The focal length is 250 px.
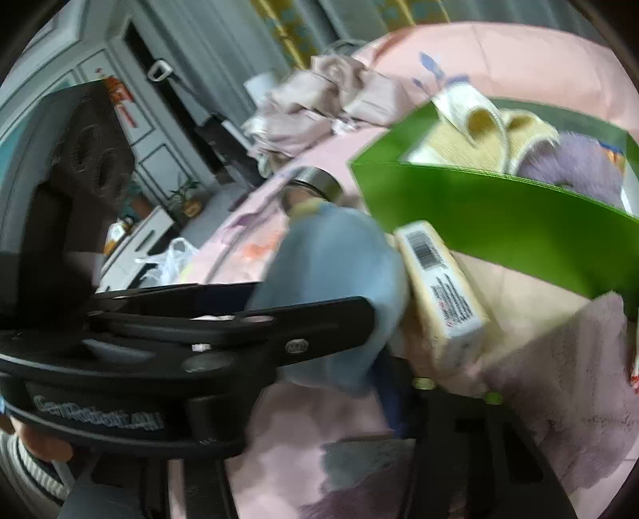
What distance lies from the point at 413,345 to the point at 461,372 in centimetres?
3.3

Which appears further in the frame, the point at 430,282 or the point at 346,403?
the point at 346,403

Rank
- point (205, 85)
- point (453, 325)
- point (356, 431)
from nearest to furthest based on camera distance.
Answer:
point (453, 325), point (356, 431), point (205, 85)

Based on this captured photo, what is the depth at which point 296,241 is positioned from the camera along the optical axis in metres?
0.113

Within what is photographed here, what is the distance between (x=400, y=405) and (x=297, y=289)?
64 millimetres

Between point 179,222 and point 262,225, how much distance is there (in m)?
1.993

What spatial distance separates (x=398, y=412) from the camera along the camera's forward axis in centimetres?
6.9

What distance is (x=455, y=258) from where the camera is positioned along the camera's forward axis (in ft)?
0.522

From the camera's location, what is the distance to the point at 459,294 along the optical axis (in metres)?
0.091

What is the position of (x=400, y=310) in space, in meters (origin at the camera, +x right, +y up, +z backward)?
(0.036, -0.016, -0.100)

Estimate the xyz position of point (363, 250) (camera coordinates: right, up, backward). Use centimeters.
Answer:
(2.0, 1.0, -10.6)

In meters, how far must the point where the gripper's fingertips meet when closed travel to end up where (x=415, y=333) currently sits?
0.057

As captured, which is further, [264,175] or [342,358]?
[264,175]

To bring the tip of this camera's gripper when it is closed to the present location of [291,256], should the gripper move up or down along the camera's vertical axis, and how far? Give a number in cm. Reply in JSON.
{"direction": "up", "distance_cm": 4.4}

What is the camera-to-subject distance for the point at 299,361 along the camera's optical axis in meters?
0.072

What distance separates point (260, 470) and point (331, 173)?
0.346 metres

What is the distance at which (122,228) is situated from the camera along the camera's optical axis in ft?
4.999

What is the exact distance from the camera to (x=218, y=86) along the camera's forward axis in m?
1.076

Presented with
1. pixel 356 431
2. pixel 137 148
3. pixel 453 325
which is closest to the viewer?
pixel 453 325

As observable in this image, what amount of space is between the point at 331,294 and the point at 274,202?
269 millimetres

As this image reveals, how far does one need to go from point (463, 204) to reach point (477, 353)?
85mm

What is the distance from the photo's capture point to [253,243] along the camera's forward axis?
29.3 centimetres

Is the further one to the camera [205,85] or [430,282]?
[205,85]

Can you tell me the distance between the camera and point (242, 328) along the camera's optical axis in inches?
2.38

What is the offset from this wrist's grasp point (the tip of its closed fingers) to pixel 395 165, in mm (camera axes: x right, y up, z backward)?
(49, 105, -12)

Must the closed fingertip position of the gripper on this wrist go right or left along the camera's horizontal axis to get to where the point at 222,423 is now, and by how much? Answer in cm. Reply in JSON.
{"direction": "left", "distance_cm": 2.0}

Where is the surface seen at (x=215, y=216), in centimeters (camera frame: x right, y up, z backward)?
(-78.0, 43.5, -174.6)
